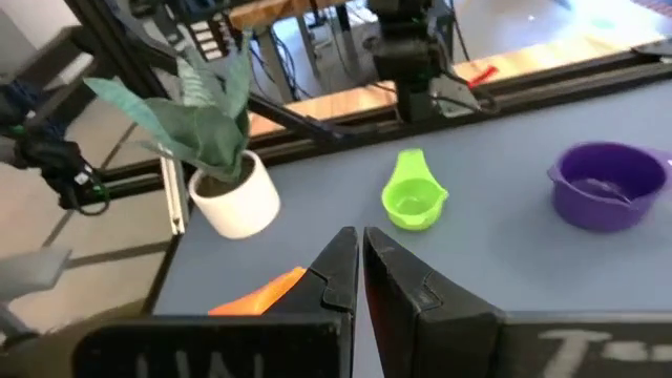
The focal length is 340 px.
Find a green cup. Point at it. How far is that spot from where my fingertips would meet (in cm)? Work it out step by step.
Where the fingertips would meet: at (366, 246), depth: about 10.9 cm
Green cup: at (413, 197), depth: about 40.9 cm
Ahead = object depth - fingertip depth = 40.9 - 10.9 = 30.0 cm
Right of the fingertips: about 8.5 cm
Down from the fingertips: about -0.7 cm
Straight-line distance = sqrt(ahead^2 + right^2 + down^2) = sqrt(30.0^2 + 8.5^2 + (-0.7)^2) = 31.2 cm
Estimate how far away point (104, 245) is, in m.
1.86
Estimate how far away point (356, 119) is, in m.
0.56
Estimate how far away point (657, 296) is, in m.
0.28
